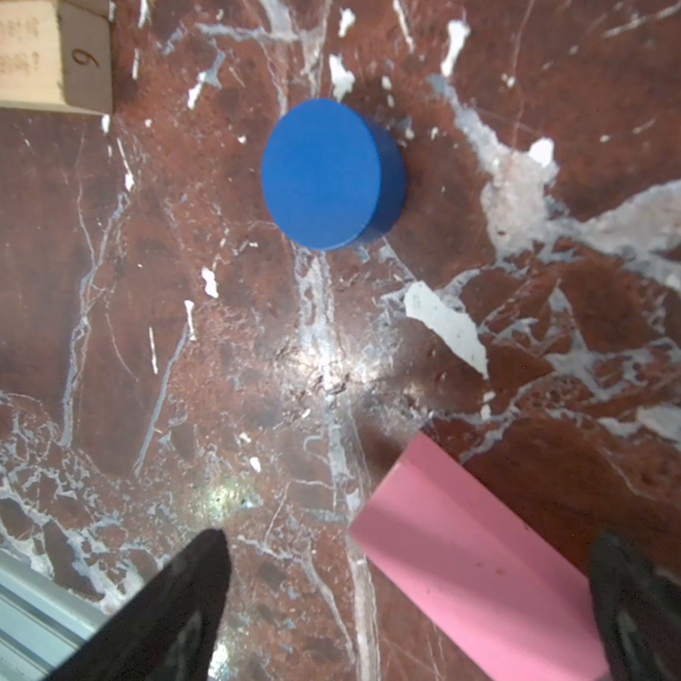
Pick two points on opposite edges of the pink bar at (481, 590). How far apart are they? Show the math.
Physical span ≈ 3.2 cm
Edge pixels: (445, 632), (533, 532)
Apparent span = sqrt((533 - 445)^2 + (632 - 532)^2) = 133 px
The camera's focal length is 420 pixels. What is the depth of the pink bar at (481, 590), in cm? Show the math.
Depth = focal length * physical span / apparent span = 420 * 3.2 / 133 = 10.1 cm
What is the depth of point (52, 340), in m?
0.162
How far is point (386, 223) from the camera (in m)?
0.100
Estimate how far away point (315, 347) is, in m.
0.120
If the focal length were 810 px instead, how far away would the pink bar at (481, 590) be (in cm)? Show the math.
Depth = focal length * physical span / apparent span = 810 * 3.2 / 133 = 19.5 cm
